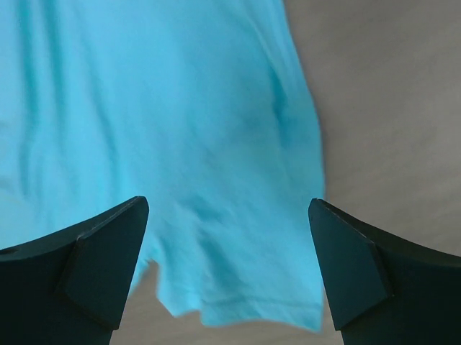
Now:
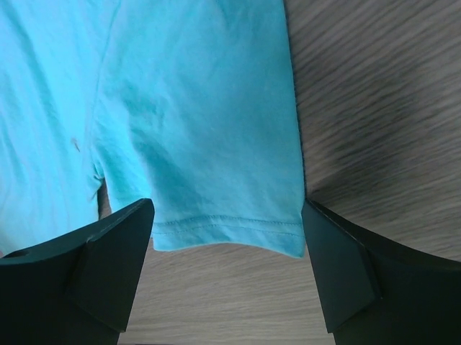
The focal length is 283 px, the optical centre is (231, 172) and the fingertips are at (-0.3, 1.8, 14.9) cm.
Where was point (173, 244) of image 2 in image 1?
[218, 319]
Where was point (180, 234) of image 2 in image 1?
[224, 311]
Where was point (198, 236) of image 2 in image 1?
[237, 313]
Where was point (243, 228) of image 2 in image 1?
[273, 308]
